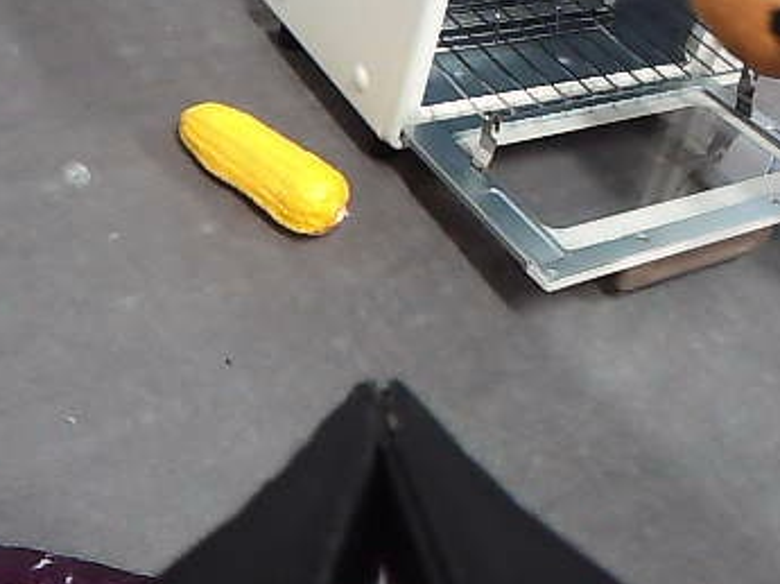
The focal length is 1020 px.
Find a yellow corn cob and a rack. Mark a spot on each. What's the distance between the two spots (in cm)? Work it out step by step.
Yellow corn cob: pixel (288, 182), depth ≈ 60.6 cm
Rack: pixel (566, 35), depth ≈ 83.9 cm
Offset in the image plane ≈ 24.2 cm
Depth offset = 83.9 − 60.6 = 23.3 cm
Straight-line distance = √(offset in the image plane² + depth offset²) = √(24.2² + 23.3²) = 33.6 cm
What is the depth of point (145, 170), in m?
0.641
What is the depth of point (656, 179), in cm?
74.3
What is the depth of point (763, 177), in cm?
69.8
